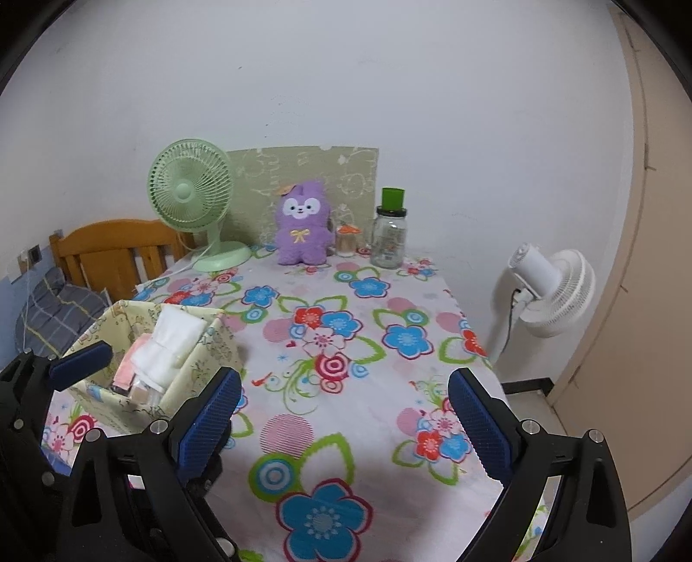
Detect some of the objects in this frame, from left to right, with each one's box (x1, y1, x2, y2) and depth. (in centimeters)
- pink cloth: [112, 333, 152, 391], 24.1 cm
- white folded towel: [131, 305, 207, 394], 23.7 cm
- green electric fan: [148, 139, 251, 272], 46.1 cm
- purple plush toy: [276, 180, 335, 265], 62.1 cm
- small orange-lidded jar: [336, 224, 362, 257], 67.9 cm
- glass jar: [370, 206, 407, 269], 60.0 cm
- white electric fan: [508, 243, 595, 338], 57.3 cm

